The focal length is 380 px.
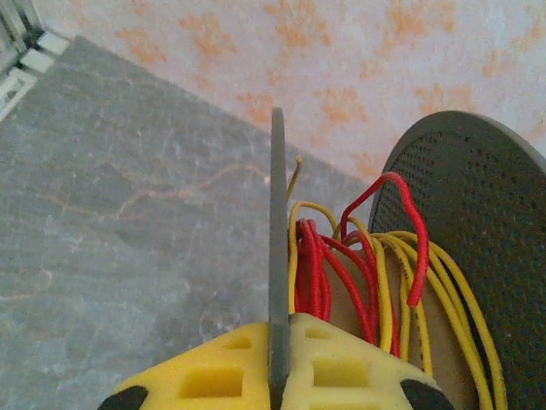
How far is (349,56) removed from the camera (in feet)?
1.03

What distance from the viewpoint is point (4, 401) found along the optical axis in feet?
1.03

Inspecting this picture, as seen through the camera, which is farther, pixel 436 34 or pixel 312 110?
pixel 312 110

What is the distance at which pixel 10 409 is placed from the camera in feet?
1.03

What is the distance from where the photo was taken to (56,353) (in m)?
0.33

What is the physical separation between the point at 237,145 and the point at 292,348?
1.241ft

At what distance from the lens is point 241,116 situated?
444 mm

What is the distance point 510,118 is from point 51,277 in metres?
0.42

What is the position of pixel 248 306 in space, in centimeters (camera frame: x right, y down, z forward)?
(-2.5, 10.2, 38.5)

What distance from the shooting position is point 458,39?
0.866 feet

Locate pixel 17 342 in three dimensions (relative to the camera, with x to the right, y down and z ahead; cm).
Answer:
(-21.7, 11.7, 32.9)

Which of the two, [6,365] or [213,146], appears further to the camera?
[213,146]

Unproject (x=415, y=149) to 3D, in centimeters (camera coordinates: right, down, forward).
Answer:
(6.3, -2.5, 16.8)

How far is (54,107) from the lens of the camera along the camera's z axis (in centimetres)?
39.8

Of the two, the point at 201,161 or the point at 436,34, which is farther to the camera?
the point at 201,161

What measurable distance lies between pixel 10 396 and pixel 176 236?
0.608ft

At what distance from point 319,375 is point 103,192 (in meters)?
0.36

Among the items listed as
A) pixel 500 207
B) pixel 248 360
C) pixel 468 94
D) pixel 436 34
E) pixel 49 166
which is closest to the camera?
pixel 248 360

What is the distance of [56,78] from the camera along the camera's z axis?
1.336ft

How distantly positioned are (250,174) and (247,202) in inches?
1.33

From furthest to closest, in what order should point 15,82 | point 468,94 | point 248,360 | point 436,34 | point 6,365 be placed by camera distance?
point 15,82, point 6,365, point 468,94, point 436,34, point 248,360

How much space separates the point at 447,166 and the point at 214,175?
0.31 meters

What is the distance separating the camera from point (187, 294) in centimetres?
37.5
